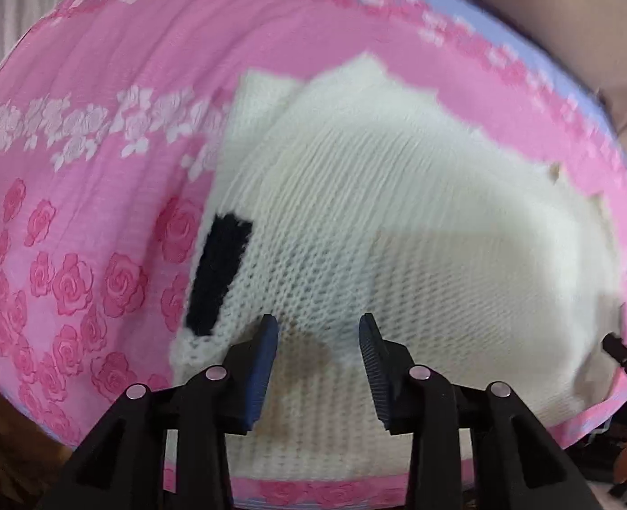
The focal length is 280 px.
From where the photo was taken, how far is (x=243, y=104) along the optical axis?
0.463 ft

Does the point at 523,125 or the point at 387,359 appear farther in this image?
the point at 523,125

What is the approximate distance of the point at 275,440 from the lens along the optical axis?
103 mm

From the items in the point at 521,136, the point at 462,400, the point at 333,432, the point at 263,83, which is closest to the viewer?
the point at 462,400

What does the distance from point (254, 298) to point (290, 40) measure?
217 mm

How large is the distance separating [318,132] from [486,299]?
0.145m

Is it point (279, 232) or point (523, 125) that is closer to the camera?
point (279, 232)

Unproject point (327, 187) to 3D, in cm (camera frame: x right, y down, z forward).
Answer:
(0.7, -3.4, 13.6)

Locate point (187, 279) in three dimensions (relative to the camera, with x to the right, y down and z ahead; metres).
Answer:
(-0.064, 0.012, 0.131)

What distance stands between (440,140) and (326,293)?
0.454 ft

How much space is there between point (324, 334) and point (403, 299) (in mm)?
45

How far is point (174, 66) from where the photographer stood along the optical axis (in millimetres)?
162

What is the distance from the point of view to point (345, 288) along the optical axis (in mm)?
128

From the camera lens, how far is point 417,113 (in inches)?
6.75

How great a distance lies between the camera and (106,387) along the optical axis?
0.352 ft

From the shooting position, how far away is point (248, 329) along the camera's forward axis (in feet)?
0.366

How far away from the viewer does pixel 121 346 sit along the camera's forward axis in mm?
116

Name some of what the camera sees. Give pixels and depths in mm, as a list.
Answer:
- pink rose-patterned cloth (92,158): 132 mm
- white knitted garment (385,225): 140 mm
